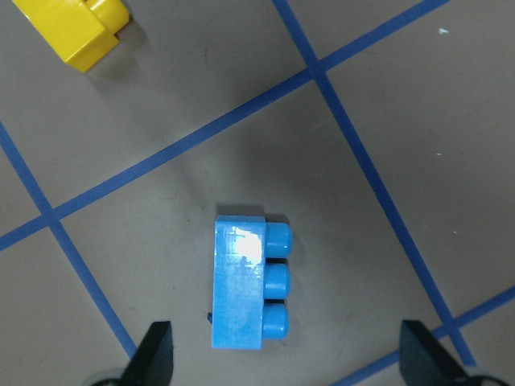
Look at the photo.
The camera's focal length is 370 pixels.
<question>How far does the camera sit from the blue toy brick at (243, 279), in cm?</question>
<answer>about 27.3 cm</answer>
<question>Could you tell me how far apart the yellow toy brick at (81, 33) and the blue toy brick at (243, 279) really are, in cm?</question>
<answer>about 20.5 cm</answer>
